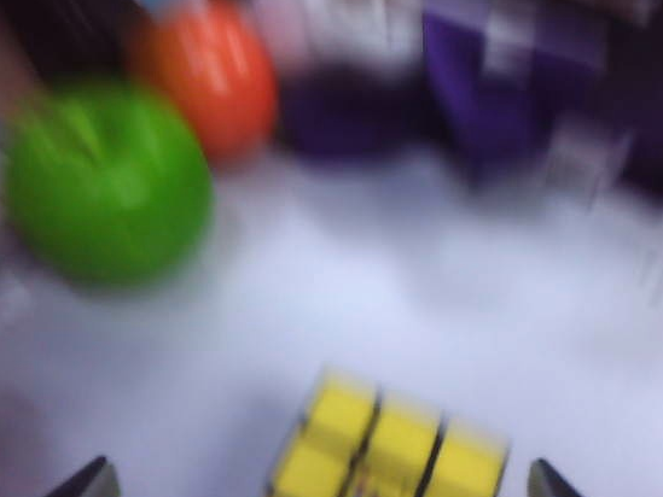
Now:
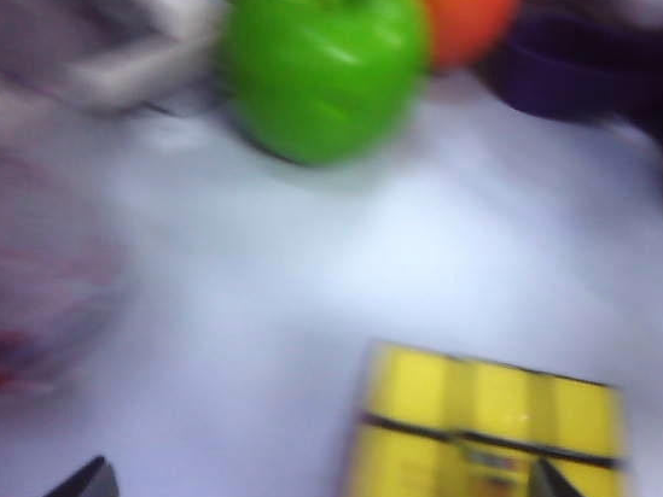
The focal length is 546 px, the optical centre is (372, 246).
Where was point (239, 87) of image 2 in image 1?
[39, 247]
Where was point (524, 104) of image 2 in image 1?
[328, 163]
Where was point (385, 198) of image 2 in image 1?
[221, 292]
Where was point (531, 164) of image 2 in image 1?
[348, 214]
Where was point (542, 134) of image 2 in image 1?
[351, 184]
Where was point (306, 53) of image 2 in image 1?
[85, 200]
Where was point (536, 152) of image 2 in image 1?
[350, 201]
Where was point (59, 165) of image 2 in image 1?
out of view
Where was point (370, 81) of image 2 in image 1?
[157, 202]
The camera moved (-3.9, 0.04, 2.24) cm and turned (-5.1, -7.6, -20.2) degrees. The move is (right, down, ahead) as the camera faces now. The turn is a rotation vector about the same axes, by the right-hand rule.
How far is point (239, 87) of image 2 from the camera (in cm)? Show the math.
Match in image 1: (39, 247)
Lens distortion: small
Without the rotation = (39, 247) rotated by (5.1, 7.6, 20.2) degrees = (154, 104)
Disparity in x = 154 - 239 = -85 px
Pixels from centre = 154 - 372 = -218 px
Depth = (focal length * move right - pixels from centre * move ahead) / disparity = (546 * (-3.9) - (-218) * 2.24) / (-85) = (-2129.4 - (-488.32)) / (-85) = -1641.08 / (-85) = 19.3 cm
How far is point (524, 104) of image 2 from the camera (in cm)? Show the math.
Match in image 1: (328, 163)
Lens distortion: small
Without the rotation = (328, 163) rotated by (5.1, 7.6, 20.2) degrees = (440, 116)
Disparity in x = 440 - 524 = -84 px
Pixels from centre = 440 - 372 = 68 px
Depth = (focal length * move right - pixels from centre * move ahead) / disparity = (546 * (-3.9) - 68 * 2.24) / (-84) = (-2129.4 - 152.32) / (-84) = -2281.72 / (-84) = 27.2 cm
